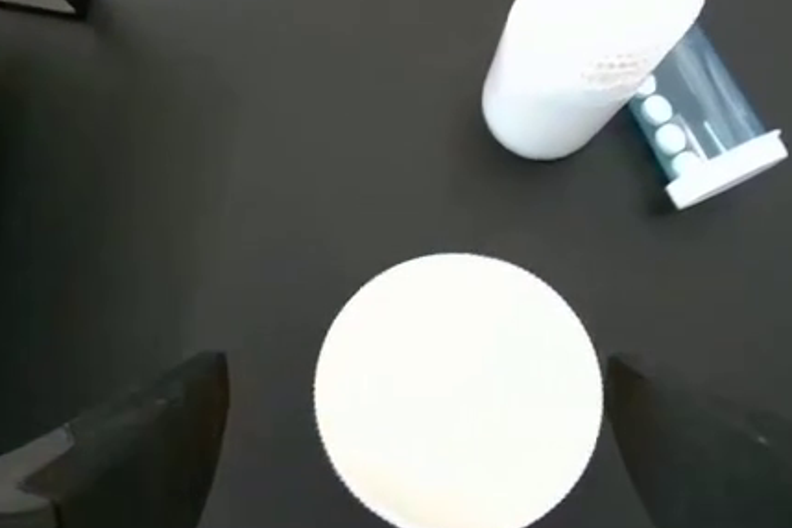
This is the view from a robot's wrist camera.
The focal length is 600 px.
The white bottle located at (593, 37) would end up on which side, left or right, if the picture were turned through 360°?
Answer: right
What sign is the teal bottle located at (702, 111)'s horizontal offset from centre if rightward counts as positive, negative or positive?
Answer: positive
